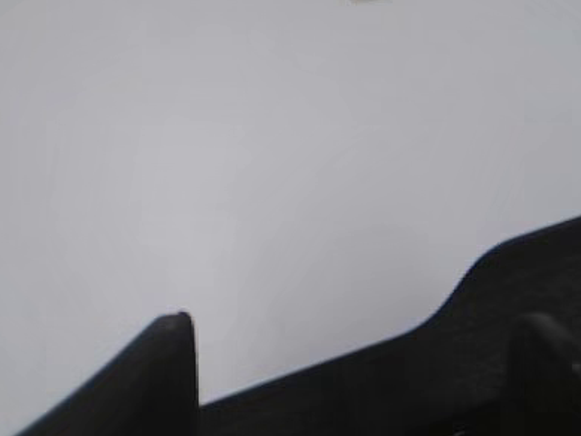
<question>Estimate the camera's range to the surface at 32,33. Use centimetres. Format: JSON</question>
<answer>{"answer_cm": 36.7}</answer>
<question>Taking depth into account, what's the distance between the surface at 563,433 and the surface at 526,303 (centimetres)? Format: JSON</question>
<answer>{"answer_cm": 99.9}</answer>
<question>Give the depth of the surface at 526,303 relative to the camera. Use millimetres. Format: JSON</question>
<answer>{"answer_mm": 1041}</answer>
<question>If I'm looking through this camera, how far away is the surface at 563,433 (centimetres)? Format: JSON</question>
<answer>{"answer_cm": 9.3}</answer>
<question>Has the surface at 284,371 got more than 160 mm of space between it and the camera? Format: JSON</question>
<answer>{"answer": true}</answer>
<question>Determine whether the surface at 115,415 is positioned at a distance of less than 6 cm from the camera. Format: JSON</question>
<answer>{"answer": false}</answer>
